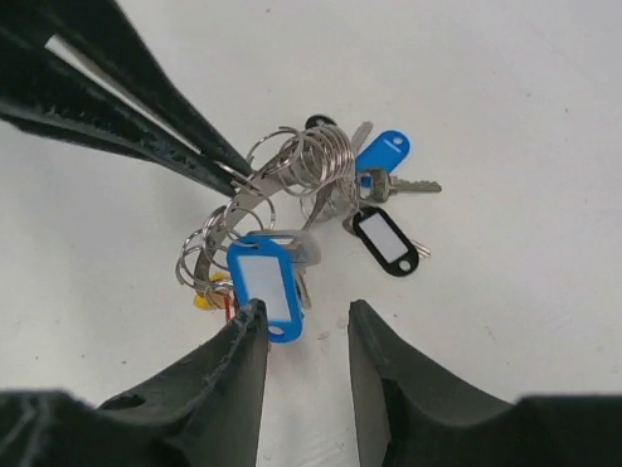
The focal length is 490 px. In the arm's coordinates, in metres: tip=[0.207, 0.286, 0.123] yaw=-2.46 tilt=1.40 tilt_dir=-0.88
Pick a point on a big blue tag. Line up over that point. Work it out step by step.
Big blue tag: at (265, 282)
Spot straight below the gripper: (314, 396)
Offset right in the picture ~ -0.015 m
Offset up in the picture ~ 0.013 m
Picture right, in the arm's axes = (cos(yaw), sin(yaw)) = (cos(-2.46), sin(-2.46)) = (-0.777, -0.630)
Picture up, in the arm's axes = (-sin(yaw), cos(yaw)) = (0.630, -0.777)
Move = offset right * picture right + offset up * picture up = -0.015 * (-0.777, -0.630) + 0.013 * (0.630, -0.777) = (0.020, -0.001) m
New position = tip + move = (0.207, 0.286) + (0.020, -0.001) = (0.227, 0.285) m
Distance to move = sqrt(0.020**2 + (-0.001)**2) = 0.02002 m
Lined up before moving (within 0.02 m)? 0.02002 >= 0.02, so no
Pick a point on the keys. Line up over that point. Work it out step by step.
Keys: at (384, 237)
Spot straight below the gripper: (314, 396)
Offset right in the picture ~ 0.040 m
Offset up in the picture ~ 0.091 m
Picture right, in the arm's axes = (cos(yaw), sin(yaw)) = (cos(-2.46), sin(-2.46)) = (-0.777, -0.630)
Picture up, in the arm's axes = (-sin(yaw), cos(yaw)) = (0.630, -0.777)
Move = offset right * picture right + offset up * picture up = 0.040 * (-0.777, -0.630) + 0.091 * (0.630, -0.777) = (0.026, -0.096) m
New position = tip + move = (0.207, 0.286) + (0.026, -0.096) = (0.233, 0.190) m
Distance to move = sqrt(0.026**2 + (-0.096)**2) = 0.099 m
Lined up before moving (within 0.02 m)? 0.099 >= 0.02, so no
